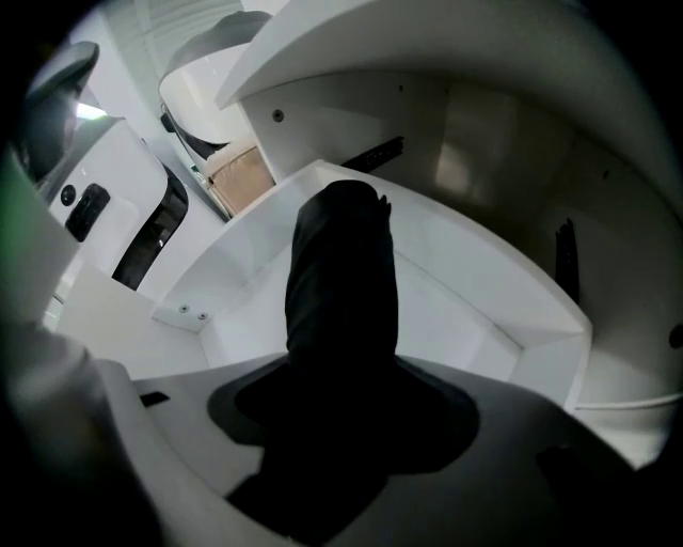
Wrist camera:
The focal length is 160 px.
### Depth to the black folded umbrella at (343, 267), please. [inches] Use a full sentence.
The distance from the camera to the black folded umbrella at (343, 267) is 3.7 in.

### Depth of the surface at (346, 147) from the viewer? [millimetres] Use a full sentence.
The distance between the lens and the surface at (346, 147) is 209 mm.

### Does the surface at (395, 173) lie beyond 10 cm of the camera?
Yes

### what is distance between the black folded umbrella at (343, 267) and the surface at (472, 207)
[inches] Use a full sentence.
The direct distance between the black folded umbrella at (343, 267) and the surface at (472, 207) works out to 22.3 in.

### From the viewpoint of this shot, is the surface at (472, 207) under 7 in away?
No

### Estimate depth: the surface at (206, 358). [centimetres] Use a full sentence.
The camera sees the surface at (206, 358) at a depth of 16.7 cm.

